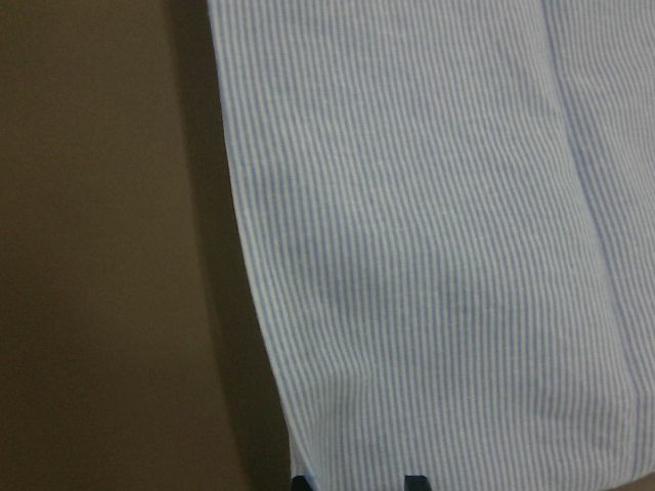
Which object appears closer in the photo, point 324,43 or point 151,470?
point 151,470

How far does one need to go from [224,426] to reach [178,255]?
0.065 m

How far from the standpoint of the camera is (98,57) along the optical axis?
6.84 inches

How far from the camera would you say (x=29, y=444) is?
0.159 meters

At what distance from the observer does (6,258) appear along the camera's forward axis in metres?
0.161

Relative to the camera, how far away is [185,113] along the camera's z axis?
18.0cm

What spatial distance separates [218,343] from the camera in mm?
177

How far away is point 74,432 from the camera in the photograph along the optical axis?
163mm

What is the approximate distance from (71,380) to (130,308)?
0.031 meters

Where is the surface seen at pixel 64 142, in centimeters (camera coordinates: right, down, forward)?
(-9.3, -3.7, 16.8)

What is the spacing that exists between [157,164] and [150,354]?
0.069 m

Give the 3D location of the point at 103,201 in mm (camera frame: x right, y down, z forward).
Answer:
(-80, -17, 170)

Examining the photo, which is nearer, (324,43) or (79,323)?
(79,323)

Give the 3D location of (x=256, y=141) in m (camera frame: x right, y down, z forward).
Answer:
(-0.027, -0.040, 0.178)

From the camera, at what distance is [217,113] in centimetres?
18.2

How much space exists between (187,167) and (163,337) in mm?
63

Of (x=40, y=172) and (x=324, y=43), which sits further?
(x=324, y=43)

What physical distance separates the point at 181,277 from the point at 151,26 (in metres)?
0.096

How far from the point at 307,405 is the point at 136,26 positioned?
156 millimetres

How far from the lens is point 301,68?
0.186 meters

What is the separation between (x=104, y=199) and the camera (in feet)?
0.558
